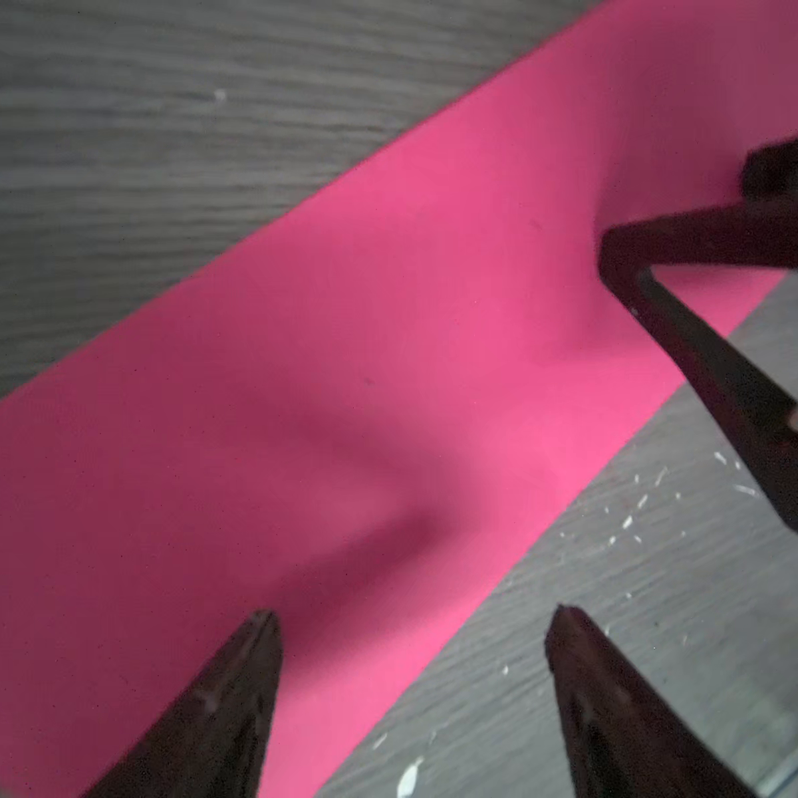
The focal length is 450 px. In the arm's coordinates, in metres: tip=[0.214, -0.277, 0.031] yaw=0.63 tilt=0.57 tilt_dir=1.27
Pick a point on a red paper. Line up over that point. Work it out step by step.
Red paper: pixel (322, 439)
Where the gripper would land: (372, 591)
Gap right in the picture ≈ -0.012 m
Gap up in the picture ≈ 0.037 m
Picture right, in the arm's axes = (cos(yaw), sin(yaw)) = (cos(0.63), sin(0.63)) = (0.808, 0.589)
Picture up, in the arm's axes = (-sin(yaw), cos(yaw)) = (-0.589, 0.808)
Move = gap right · picture right + gap up · picture up = -0.012 · (0.808, 0.589) + 0.037 · (-0.589, 0.808) = (-0.031, 0.023) m
Goal = tip + move = (0.214, -0.277) + (-0.031, 0.023) = (0.183, -0.254) m
Distance to move = √((-0.031)² + 0.023²) = 0.039 m
Lined up before moving (within 0.02 m)? 0.039 ≥ 0.02, so no
